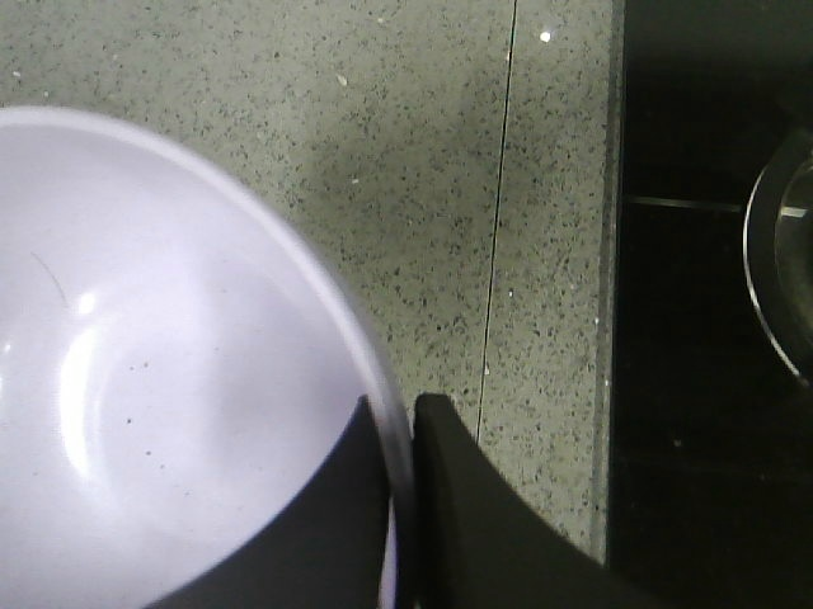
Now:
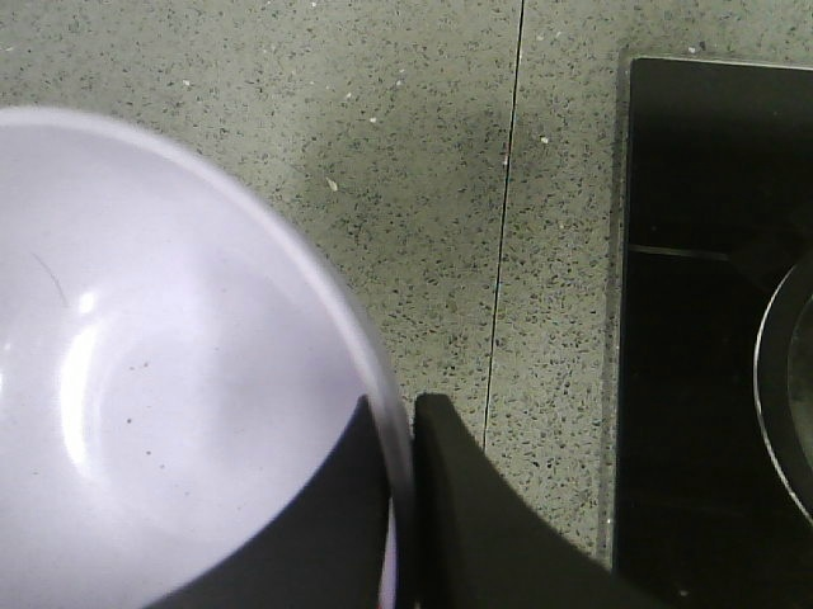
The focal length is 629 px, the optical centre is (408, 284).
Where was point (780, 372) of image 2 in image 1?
[769, 240]
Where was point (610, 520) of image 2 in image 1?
[607, 380]
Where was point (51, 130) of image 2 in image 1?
moved
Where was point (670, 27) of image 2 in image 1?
out of view
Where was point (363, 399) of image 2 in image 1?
on the gripper
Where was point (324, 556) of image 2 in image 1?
on the gripper
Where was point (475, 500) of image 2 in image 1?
on the gripper
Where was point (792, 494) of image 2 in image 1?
[780, 352]
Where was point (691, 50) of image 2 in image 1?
out of view
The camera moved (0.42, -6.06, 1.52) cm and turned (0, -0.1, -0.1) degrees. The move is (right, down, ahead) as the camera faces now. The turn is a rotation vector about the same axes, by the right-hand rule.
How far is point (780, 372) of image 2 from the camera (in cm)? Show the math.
Match in image 1: (769, 240)
Lens distortion: small
With the camera's turn undone = (769, 240) rotated by (0, 0.1, 0.1) degrees = (771, 241)
Disparity in y = 241 - 372 = -131 px
Pixels from centre = 241 - 284 = -43 px
Depth = (focal length × move down - pixels from centre × move ahead) / disparity = (629 × (-6.06) - (-43) × 1.52) / (-131) = (-3811.74 - (-65.36)) / (-131) = -3746.38 / (-131) = 28.6 cm
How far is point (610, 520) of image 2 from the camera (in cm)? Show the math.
Match in image 1: (607, 380)
Lens distortion: small
With the camera's turn undone = (607, 380) rotated by (0, 0.1, 0.1) degrees = (608, 380)
Disparity in y = 380 - 520 = -140 px
Pixels from centre = 380 - 284 = 96 px
Depth = (focal length × move down - pixels from centre × move ahead) / disparity = (629 × (-6.06) - 96 × 1.52) / (-140) = (-3811.74 - 145.92) / (-140) = -3957.66 / (-140) = 28.3 cm
